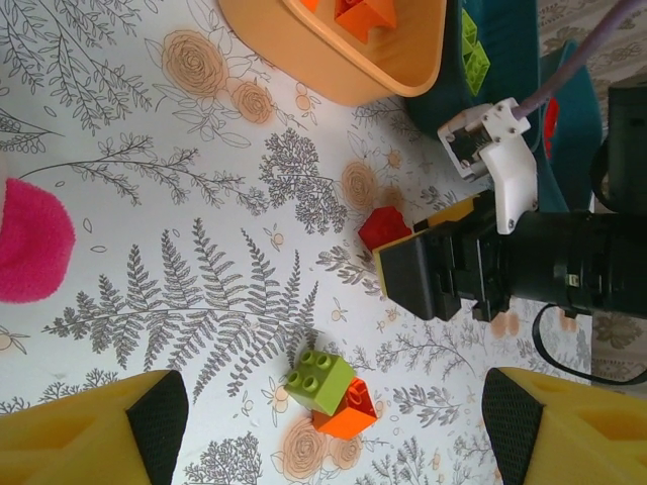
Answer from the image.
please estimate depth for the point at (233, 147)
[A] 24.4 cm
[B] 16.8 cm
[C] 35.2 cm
[A] 24.4 cm
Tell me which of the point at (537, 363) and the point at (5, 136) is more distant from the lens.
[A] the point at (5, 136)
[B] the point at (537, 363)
[B] the point at (537, 363)
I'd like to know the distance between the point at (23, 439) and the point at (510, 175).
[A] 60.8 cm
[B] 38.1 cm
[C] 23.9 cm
[C] 23.9 cm
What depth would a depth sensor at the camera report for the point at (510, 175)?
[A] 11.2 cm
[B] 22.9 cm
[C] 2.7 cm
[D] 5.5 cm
[B] 22.9 cm
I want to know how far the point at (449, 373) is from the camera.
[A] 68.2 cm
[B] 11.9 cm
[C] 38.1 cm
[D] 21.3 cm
[C] 38.1 cm
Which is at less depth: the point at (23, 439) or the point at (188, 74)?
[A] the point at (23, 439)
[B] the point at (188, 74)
[A] the point at (23, 439)
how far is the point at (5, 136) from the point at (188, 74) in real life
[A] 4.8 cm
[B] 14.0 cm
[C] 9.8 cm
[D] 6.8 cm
[C] 9.8 cm
